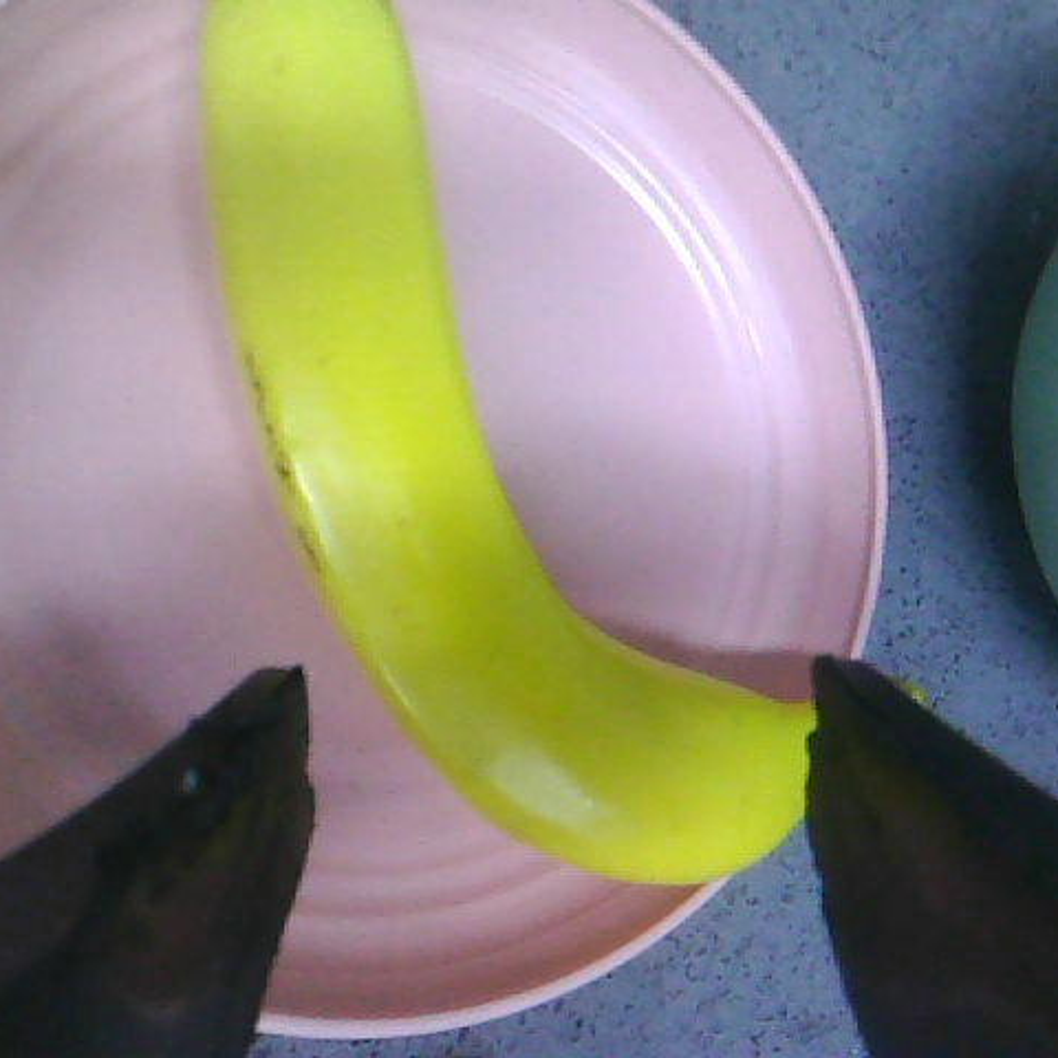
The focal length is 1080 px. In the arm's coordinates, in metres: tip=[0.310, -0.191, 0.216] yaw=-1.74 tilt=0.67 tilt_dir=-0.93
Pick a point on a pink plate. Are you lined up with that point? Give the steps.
Pink plate: at (78, 567)
Spot straight below the gripper: (304, 709)
Offset right in the picture ≈ -0.039 m
Offset up in the picture ≈ 0.024 m
Picture right, in the arm's axes = (cos(yaw), sin(yaw)) = (cos(-1.74), sin(-1.74)) = (-0.168, -0.986)
Picture up, in the arm's axes = (-sin(yaw), cos(yaw)) = (0.986, -0.168)
Move = offset right * picture right + offset up * picture up = -0.039 * (-0.168, -0.986) + 0.024 * (0.986, -0.168) = (0.030, 0.034) m
New position = tip + move = (0.310, -0.191) + (0.030, 0.034) = (0.340, -0.157) m
Length of the move = sqrt(0.030^2 + 0.034^2) = 0.045 m
Lined up (within 0.02 m)? 0.045 >= 0.02, so no
